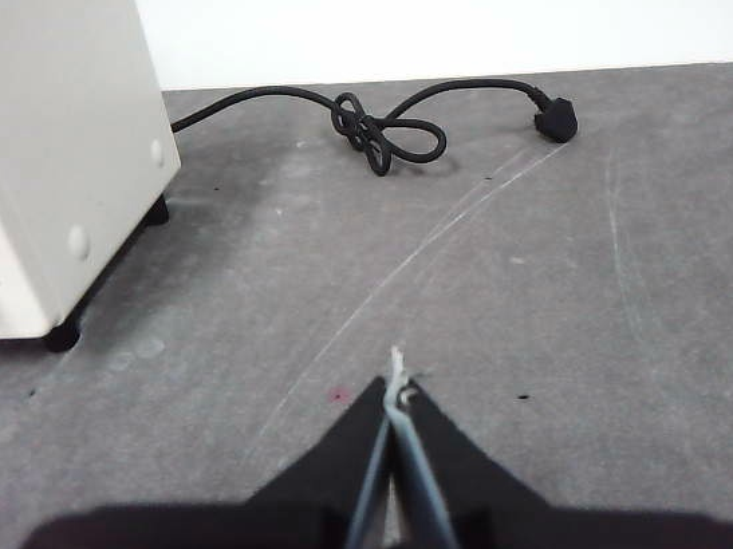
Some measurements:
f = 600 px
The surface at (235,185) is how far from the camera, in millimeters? 511 mm
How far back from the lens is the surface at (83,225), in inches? 13.2 in
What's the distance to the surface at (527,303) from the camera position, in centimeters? 34.6 cm
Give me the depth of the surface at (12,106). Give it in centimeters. 28.1 cm
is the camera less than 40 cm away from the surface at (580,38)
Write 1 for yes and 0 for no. 0
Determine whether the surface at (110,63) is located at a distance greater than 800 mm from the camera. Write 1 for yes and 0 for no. 0
